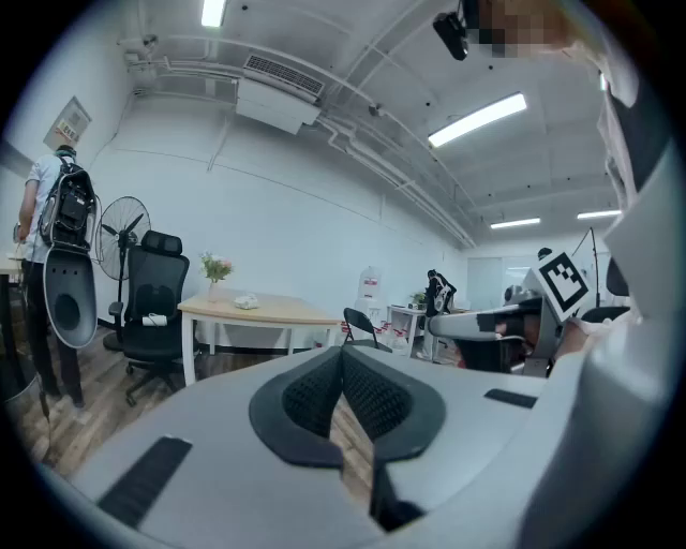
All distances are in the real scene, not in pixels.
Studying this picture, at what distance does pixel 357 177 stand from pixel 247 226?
1.991 metres

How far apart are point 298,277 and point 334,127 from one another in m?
2.017

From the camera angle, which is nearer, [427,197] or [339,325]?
[339,325]

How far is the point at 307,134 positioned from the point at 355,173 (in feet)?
3.369

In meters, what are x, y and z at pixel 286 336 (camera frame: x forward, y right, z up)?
(1.907, -0.698, -0.819)

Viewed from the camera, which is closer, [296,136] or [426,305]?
[296,136]

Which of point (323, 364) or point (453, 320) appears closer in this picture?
point (323, 364)

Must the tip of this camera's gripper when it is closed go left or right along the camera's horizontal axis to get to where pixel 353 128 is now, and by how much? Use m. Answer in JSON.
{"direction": "right", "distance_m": 0.146}

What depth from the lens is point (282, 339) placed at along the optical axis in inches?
73.93

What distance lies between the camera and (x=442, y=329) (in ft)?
0.506

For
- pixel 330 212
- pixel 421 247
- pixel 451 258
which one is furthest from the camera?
pixel 451 258

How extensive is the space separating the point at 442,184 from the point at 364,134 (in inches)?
89.94

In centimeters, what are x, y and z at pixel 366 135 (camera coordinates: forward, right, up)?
(225.7, 40.8, 231.0)

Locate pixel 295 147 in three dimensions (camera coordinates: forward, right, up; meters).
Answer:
(1.997, -0.688, 1.834)

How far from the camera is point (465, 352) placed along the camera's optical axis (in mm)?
144

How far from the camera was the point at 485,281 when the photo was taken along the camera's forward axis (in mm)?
4128

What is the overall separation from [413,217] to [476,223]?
9.720 feet

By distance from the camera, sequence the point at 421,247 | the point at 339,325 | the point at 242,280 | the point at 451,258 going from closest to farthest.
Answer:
the point at 339,325 → the point at 242,280 → the point at 421,247 → the point at 451,258

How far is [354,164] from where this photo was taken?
2557 millimetres

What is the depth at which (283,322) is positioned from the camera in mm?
936

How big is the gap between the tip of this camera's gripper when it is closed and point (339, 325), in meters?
1.086

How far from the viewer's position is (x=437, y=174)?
3153mm

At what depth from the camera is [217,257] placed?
0.849 meters

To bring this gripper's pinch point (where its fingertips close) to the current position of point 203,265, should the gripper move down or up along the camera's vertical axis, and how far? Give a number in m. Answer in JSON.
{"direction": "up", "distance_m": 0.092}

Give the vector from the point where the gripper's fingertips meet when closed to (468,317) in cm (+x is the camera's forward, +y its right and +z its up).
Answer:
(2.6, 12.1, 0.6)

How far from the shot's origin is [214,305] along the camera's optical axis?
0.831 meters

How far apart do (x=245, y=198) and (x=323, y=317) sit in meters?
1.680
